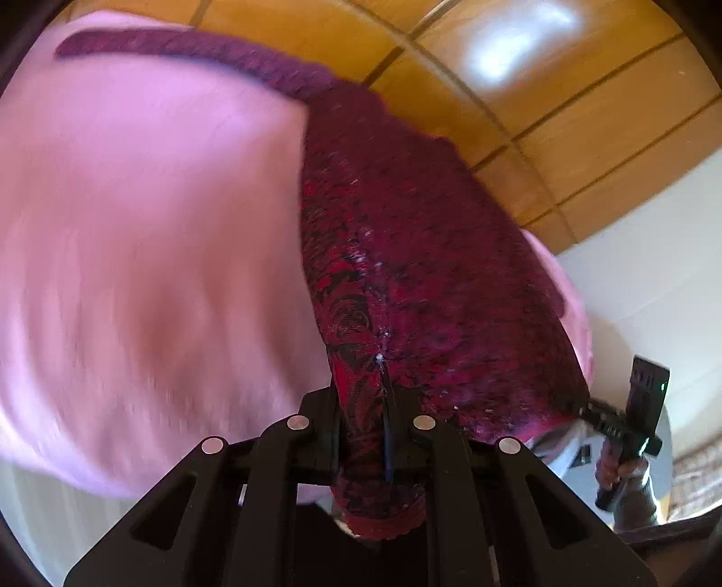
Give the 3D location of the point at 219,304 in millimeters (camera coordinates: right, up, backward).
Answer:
(-66, -2, -119)

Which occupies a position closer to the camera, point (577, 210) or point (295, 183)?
point (295, 183)

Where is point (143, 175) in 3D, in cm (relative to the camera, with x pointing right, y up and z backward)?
(-12.5, 7.3, -11.2)

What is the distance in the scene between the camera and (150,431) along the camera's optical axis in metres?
0.076

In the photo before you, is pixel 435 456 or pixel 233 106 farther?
pixel 233 106

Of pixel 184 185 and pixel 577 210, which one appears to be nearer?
pixel 184 185

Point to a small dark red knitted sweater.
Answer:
(429, 253)

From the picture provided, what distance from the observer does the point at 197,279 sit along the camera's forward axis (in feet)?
0.382

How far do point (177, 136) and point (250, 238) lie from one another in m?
0.103

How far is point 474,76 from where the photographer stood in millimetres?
400

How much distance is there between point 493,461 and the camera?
0.201 ft

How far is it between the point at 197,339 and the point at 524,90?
0.735m

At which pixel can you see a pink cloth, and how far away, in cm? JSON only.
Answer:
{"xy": [149, 235], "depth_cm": 10.6}

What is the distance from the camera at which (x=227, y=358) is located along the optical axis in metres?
0.111

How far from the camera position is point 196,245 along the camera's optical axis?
0.401 ft

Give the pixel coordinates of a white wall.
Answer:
[654, 253]

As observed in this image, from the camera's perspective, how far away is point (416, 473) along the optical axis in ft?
0.209

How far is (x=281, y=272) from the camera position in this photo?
0.148 meters

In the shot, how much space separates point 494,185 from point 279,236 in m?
0.773

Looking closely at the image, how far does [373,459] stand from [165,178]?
176mm
